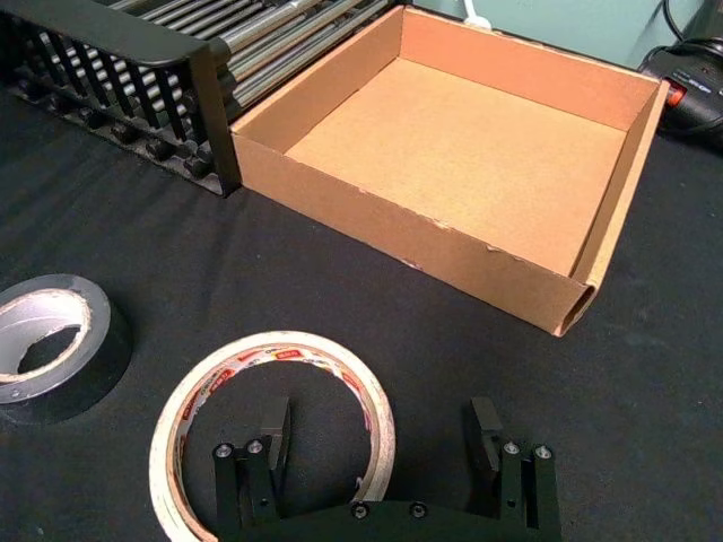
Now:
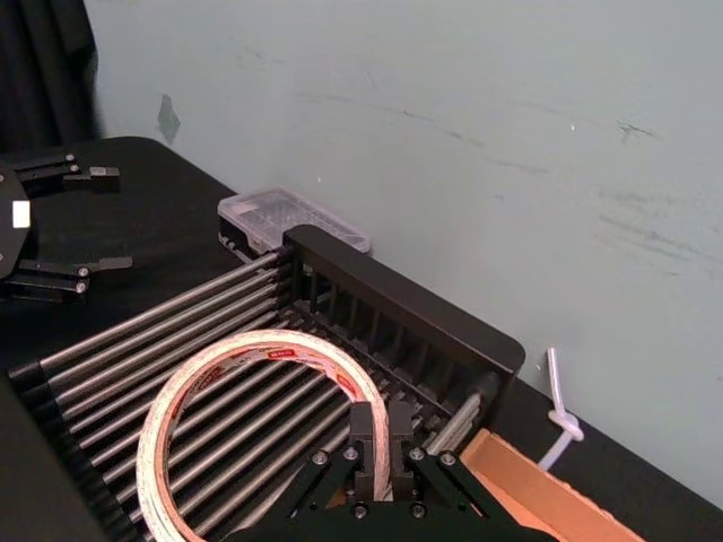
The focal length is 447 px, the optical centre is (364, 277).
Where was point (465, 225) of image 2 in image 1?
out of view
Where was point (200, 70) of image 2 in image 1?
out of view
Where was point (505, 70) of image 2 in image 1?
out of view
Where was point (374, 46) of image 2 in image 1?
out of view
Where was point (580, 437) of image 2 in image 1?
[489, 29]
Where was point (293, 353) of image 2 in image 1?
moved
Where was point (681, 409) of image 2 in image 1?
out of view
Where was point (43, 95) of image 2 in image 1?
out of view
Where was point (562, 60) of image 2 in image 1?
out of view
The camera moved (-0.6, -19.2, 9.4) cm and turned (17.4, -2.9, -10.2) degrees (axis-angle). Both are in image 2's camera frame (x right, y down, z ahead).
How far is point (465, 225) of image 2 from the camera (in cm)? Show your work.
In image 1: out of view, so can't triangulate
Depth: about 38.5 cm
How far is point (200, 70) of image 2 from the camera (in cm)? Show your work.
In image 1: out of view, so can't triangulate
Depth: about 59.4 cm
